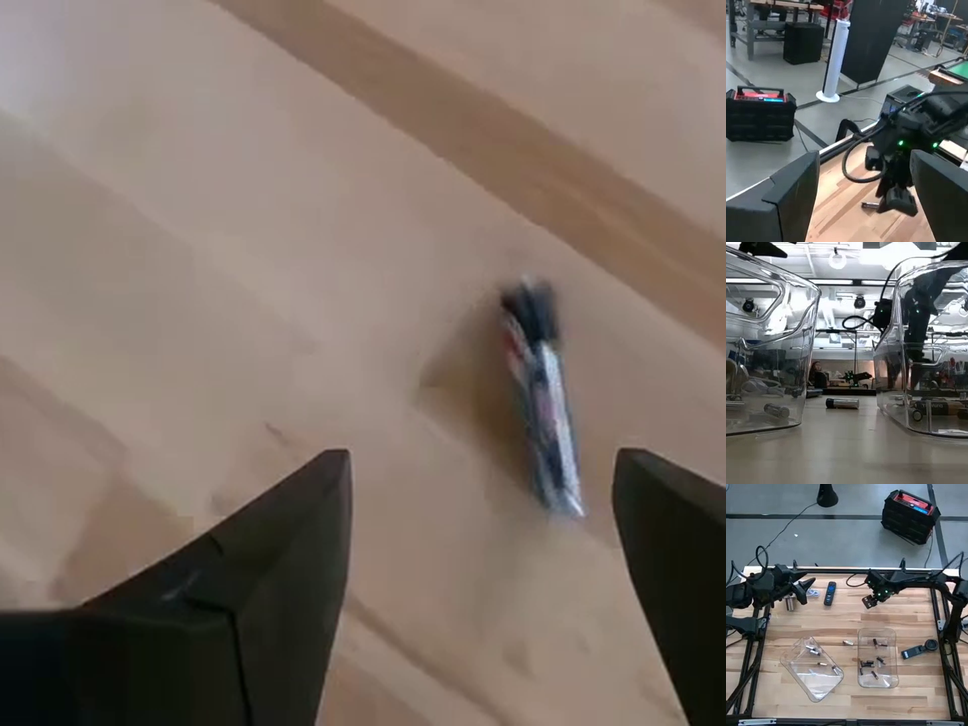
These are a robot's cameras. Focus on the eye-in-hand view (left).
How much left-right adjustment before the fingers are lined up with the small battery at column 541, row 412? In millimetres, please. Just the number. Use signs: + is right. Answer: +11
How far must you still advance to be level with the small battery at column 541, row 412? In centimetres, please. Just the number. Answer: 2.5
